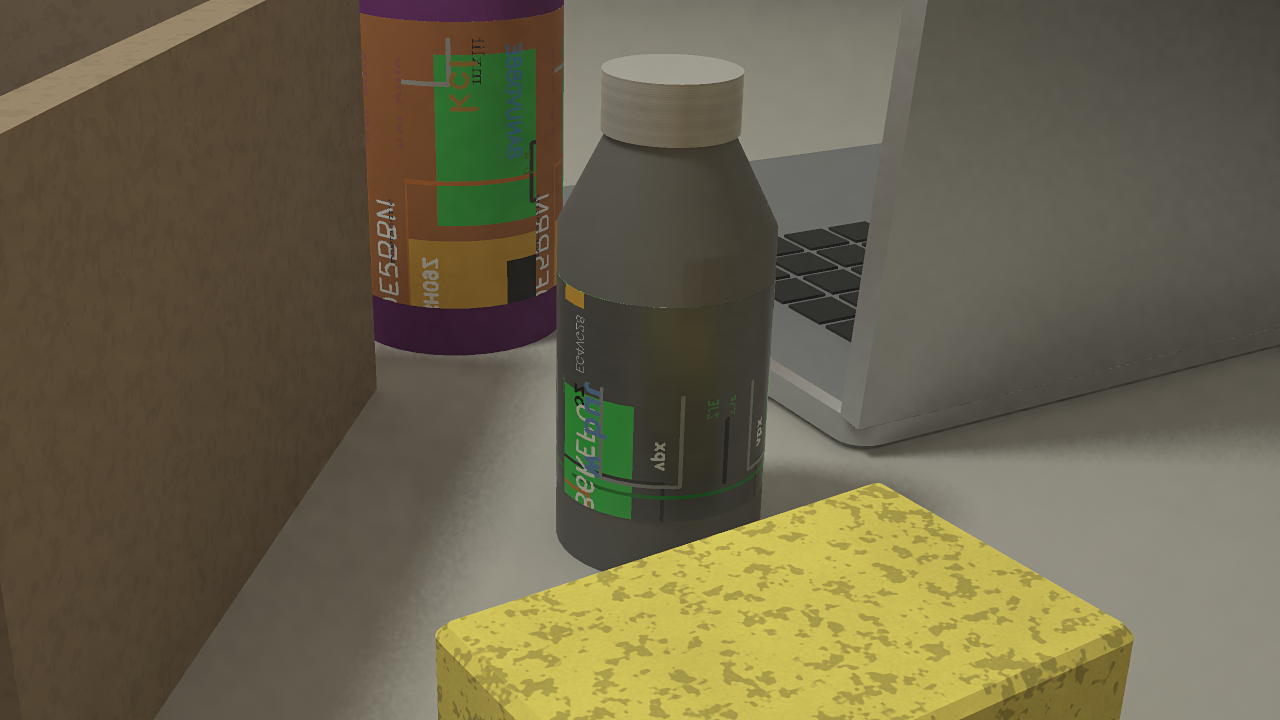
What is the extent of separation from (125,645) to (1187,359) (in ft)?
1.041

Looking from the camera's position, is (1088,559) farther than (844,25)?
No

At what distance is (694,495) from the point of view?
0.336 meters

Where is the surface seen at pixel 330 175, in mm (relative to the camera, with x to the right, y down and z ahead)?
(-76, -45, 379)

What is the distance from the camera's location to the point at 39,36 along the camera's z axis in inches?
15.56

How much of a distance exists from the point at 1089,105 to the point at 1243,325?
11.6cm

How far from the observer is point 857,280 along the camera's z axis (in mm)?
490

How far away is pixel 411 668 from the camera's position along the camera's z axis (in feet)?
1.015

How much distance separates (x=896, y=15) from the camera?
1.001 metres

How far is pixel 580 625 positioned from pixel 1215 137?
25.2cm

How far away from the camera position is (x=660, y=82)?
0.310m

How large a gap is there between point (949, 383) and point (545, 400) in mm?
111

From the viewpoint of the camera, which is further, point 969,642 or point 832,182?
point 832,182

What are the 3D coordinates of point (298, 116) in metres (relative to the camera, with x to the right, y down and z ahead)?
(-0.078, -0.056, 0.352)

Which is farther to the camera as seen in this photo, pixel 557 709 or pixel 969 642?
pixel 969 642

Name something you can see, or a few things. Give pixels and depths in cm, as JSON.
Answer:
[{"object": "laptop", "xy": [1033, 215], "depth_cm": 39.5}]

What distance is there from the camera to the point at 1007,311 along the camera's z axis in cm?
40.7

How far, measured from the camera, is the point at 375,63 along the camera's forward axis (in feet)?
1.415
